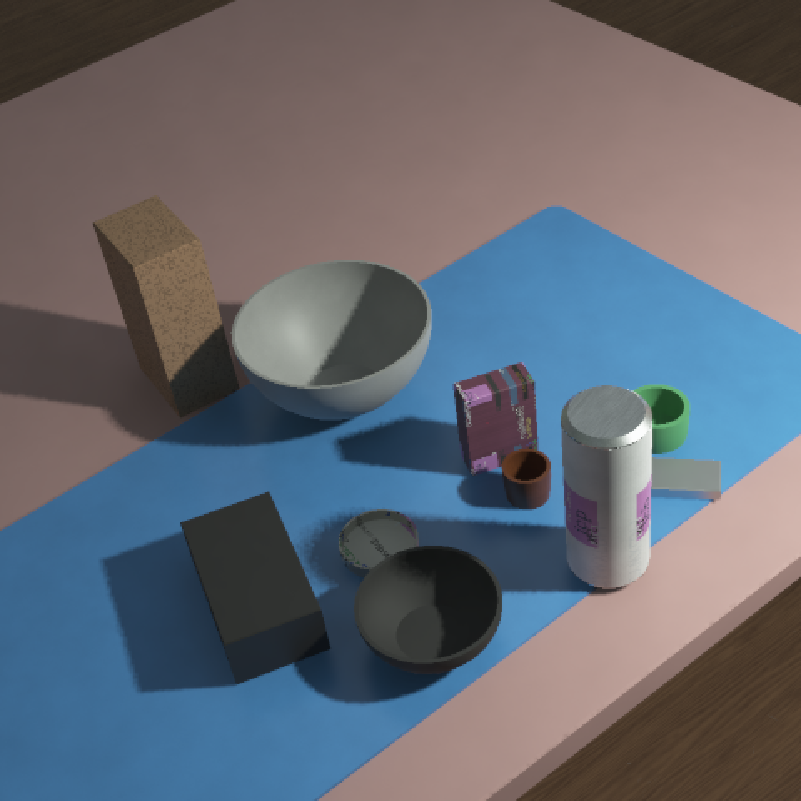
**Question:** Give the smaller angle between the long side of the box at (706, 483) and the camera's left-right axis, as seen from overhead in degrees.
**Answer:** Approx. 10 deg

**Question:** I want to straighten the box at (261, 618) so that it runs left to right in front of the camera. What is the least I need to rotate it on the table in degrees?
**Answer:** Approx. 69 deg

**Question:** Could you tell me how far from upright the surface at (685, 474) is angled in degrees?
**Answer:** Approx. 90 deg

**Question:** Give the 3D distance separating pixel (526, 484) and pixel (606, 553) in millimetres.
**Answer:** Approx. 88 mm

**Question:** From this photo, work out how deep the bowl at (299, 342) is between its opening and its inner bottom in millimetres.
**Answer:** Approx. 69 mm

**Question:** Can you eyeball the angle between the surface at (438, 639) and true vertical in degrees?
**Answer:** Approx. 90 deg

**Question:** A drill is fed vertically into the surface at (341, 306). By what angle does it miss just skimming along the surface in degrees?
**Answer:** Approx. 31 deg

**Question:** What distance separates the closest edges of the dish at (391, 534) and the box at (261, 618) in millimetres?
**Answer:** Approx. 31 mm

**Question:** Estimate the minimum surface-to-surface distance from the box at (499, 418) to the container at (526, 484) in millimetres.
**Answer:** Approx. 15 mm

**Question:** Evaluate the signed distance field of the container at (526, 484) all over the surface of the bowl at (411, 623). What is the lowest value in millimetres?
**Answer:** Approx. 73 mm

